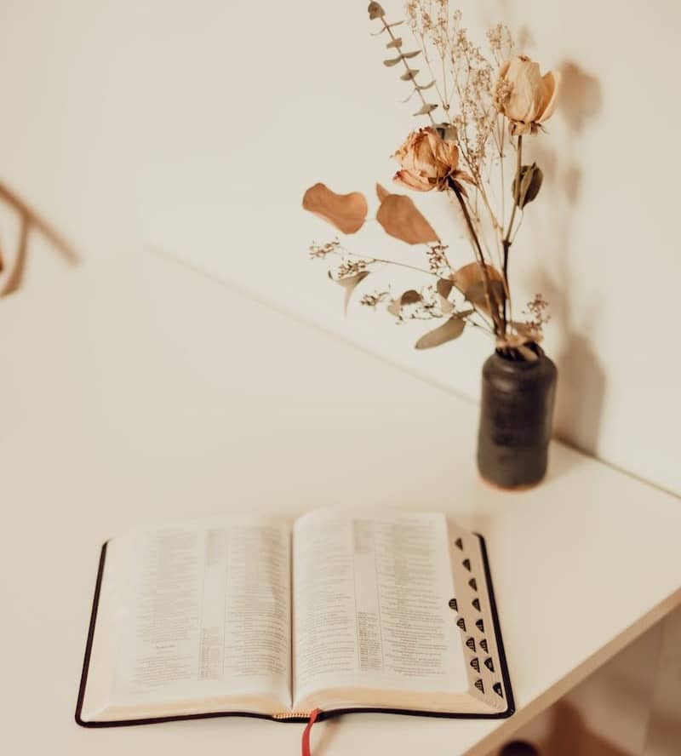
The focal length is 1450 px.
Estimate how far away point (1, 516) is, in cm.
130.0
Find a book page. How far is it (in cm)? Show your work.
Location: (374, 604)
Edge pixels: (347, 516), (400, 690)
Span in pixels = √((400 - 347)² + (690 - 516)²) = 182 px
True span ≈ 14.7 cm
Distance from the camera = focal length × true span / span in pixels = 1450 × 14.7 / 182 = 117.1 cm
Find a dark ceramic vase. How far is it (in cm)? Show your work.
Location: (515, 420)
Edge pixels: (508, 488), (534, 346)
Span in pixels = √((534 - 508)² + (488 - 346)²) = 144 px
True span ≈ 12.6 cm
Distance from the camera = focal length × true span / span in pixels = 1450 × 12.6 / 144 = 126.9 cm
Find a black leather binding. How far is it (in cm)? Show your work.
Location: (324, 713)
Edge pixels: (82, 679), (505, 672)
Span in pixels = √((505 - 82)² + (679 - 672)²) = 423 px
True span ≈ 32.2 cm
Distance from the camera = focal length × true span / span in pixels = 1450 × 32.2 / 423 = 110.4 cm
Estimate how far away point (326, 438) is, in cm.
141.2
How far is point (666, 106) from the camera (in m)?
1.151
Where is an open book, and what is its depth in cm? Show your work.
Location: (294, 622)
Edge pixels: (89, 629), (495, 612)
Span in pixels = √((495 - 89)² + (629 - 612)²) = 406 px
True span ≈ 32.5 cm
Distance from the camera = focal length × true span / span in pixels = 1450 × 32.5 / 406 = 116.1 cm
